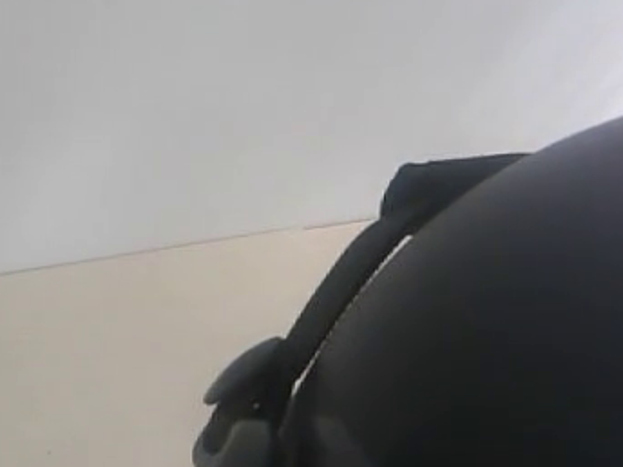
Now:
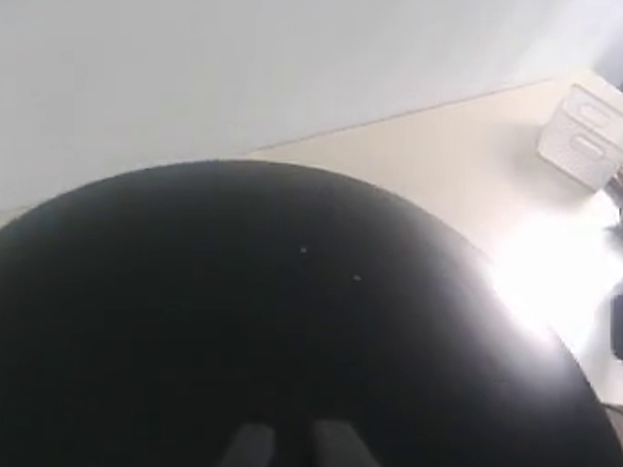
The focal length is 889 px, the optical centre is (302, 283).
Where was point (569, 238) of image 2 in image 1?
hidden
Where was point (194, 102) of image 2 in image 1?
[260, 164]
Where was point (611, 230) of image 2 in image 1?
hidden
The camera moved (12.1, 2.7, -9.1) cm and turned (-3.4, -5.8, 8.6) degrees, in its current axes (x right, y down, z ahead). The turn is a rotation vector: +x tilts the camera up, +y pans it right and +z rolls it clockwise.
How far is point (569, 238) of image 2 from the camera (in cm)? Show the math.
In image 1: hidden, so can't triangulate
Estimated depth ≈ 124.6 cm
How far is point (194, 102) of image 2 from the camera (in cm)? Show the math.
In image 1: (260, 164)
Lens distortion: small
With the camera's turn undone = (260, 164) rotated by (3.4, 5.8, -8.6) degrees = (328, 111)
Parallax in x = 328 - 194 = 134 px
Pixels from centre = 328 - 302 = 26 px
Depth = (focal length × move right - pixels from centre × move ahead) / parallax = (889 × 12.1 - 26 × (-9.1)) / 134 = (10756.9 - (-236.6)) / 134 = 10993.5 / 134 = 82.0 cm
